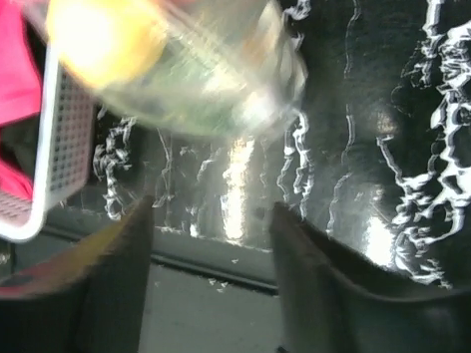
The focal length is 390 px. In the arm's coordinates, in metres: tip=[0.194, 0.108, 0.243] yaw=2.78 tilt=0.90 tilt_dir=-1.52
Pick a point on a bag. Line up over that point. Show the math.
Bag: pixel (192, 72)
Going straight down, the gripper lands at: (326, 160)
Gap right in the picture ≈ -0.046 m
Gap up in the picture ≈ 0.062 m
Picture right, in the arm's axes = (cos(yaw), sin(yaw)) = (cos(2.78), sin(2.78)) = (-0.935, 0.354)
Picture up, in the arm's axes = (-sin(yaw), cos(yaw)) = (-0.354, -0.935)
Move = gap right × picture right + gap up × picture up = -0.046 × (-0.935, 0.354) + 0.062 × (-0.354, -0.935) = (0.021, -0.074) m
New position = tip + move = (0.194, 0.108) + (0.021, -0.074) = (0.215, 0.034) m
Length of the move = √(0.021² + (-0.074)²) = 0.077 m
Lined up already (within 0.02 m)? 0.077 ≥ 0.02, so no
